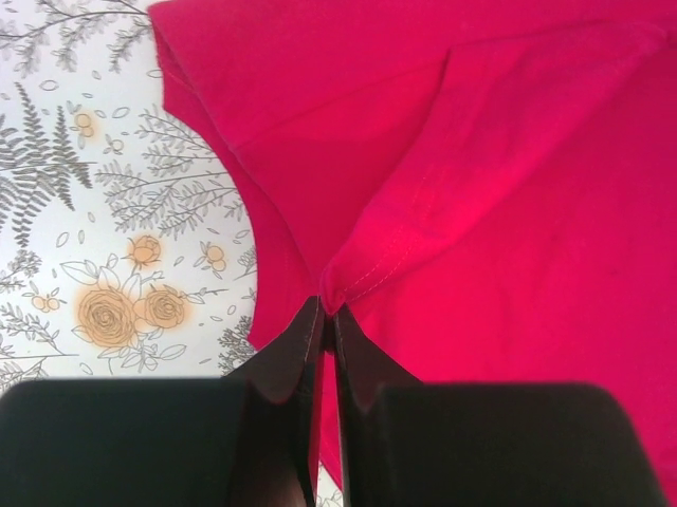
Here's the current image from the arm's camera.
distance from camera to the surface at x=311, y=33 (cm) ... 21.4
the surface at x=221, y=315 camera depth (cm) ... 26.4
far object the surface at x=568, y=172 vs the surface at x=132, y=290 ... surface at x=132, y=290
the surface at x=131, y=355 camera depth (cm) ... 27.7
